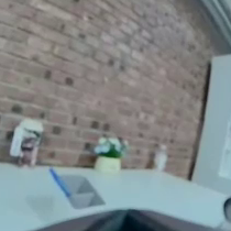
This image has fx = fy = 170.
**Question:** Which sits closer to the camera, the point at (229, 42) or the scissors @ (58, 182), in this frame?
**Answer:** scissors @ (58, 182)

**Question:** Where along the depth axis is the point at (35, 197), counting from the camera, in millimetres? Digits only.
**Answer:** 398

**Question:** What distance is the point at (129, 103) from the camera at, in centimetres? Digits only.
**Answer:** 97.0

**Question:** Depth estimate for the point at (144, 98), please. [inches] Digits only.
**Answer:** 41.0

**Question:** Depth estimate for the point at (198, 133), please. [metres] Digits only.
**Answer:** 1.528

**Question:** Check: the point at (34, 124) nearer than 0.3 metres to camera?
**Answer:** no

